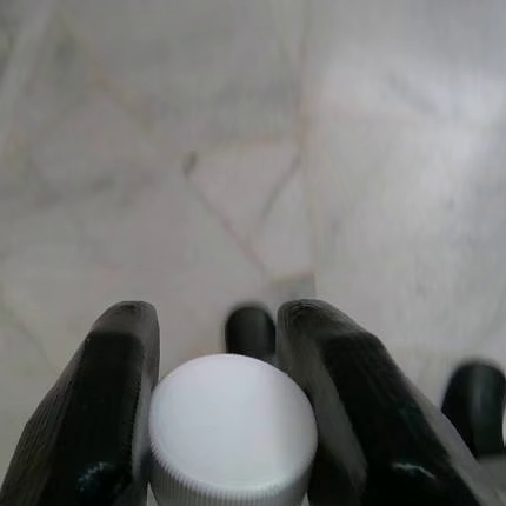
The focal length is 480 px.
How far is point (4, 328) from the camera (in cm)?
70.2
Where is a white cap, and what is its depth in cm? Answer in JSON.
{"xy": [232, 423], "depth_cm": 7.6}
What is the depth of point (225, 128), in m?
0.686
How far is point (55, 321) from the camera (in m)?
0.690
